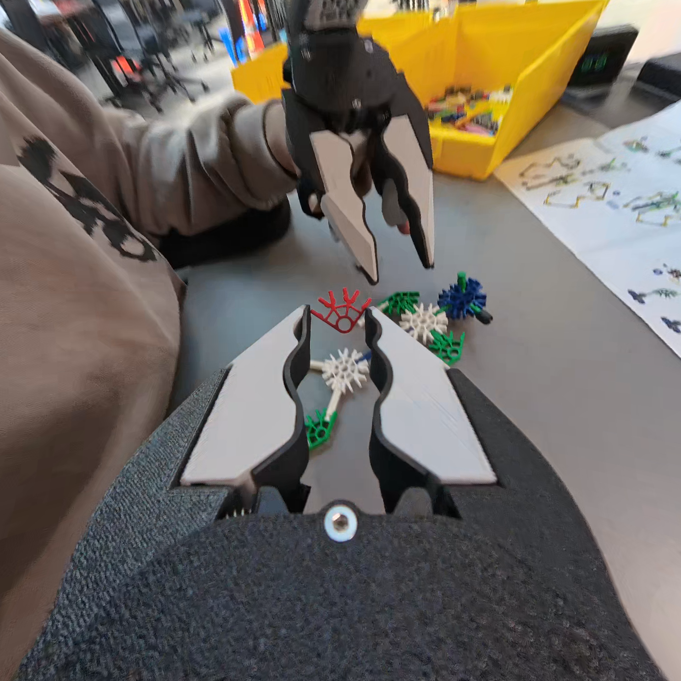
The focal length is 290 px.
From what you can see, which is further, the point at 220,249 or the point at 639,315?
the point at 220,249

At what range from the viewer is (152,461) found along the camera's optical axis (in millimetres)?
66

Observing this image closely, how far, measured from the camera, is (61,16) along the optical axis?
2.553 meters

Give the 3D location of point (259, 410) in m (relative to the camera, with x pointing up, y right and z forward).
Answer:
(-0.020, -0.022, 0.079)

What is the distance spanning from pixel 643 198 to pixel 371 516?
43.3 cm

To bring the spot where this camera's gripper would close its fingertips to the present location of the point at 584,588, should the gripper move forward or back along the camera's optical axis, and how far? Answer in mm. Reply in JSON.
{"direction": "back", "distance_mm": 105}

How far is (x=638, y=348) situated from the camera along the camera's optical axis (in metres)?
0.212

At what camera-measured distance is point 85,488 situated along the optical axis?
0.181m

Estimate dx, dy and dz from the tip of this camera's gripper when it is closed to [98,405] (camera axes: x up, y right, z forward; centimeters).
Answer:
(-5.9, -16.6, 4.3)

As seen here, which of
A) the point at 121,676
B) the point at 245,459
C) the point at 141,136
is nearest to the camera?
the point at 121,676

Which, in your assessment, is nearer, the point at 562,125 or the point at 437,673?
the point at 437,673

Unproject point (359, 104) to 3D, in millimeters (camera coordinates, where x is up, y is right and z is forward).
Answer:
(156, 13, 189)

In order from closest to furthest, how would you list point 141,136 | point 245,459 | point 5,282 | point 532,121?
point 245,459 < point 5,282 < point 141,136 < point 532,121

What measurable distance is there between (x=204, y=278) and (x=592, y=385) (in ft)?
1.259

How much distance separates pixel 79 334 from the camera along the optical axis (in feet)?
0.660

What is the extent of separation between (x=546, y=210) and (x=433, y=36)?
14.25 inches

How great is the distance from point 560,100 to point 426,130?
17.49 inches

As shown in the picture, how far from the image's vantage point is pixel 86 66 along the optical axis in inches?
133.48

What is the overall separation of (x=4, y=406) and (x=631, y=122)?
69.7 centimetres

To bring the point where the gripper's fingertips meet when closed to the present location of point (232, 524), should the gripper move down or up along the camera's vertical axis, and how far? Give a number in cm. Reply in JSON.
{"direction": "down", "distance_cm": 4.8}

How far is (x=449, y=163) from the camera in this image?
1.192 feet

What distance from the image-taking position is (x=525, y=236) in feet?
0.971

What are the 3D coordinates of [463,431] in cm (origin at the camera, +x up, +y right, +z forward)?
(-2.3, 3.2, 7.4)

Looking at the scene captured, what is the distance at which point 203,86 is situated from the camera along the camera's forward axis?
11.070 ft

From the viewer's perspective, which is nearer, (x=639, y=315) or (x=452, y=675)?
(x=452, y=675)

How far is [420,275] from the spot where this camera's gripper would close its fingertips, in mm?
167

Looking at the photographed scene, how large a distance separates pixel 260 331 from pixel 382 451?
0.755ft
